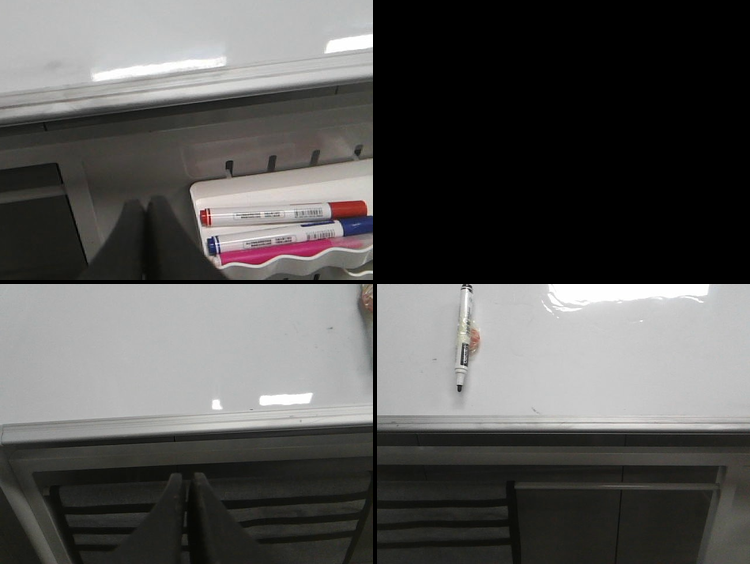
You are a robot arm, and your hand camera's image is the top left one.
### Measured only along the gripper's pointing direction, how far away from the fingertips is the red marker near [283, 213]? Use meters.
Roughly 0.198 m ahead of the tips.

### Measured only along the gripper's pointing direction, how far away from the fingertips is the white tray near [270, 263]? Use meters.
Roughly 0.151 m ahead of the tips.

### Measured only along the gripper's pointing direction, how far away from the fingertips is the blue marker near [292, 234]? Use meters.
Roughly 0.177 m ahead of the tips.

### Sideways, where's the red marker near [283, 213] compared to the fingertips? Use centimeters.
For the red marker near [283, 213]: 12.4 cm to the right.

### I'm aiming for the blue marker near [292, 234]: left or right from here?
Right, judging by the image.

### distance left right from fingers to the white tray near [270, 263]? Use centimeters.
It's 9.9 cm to the right.

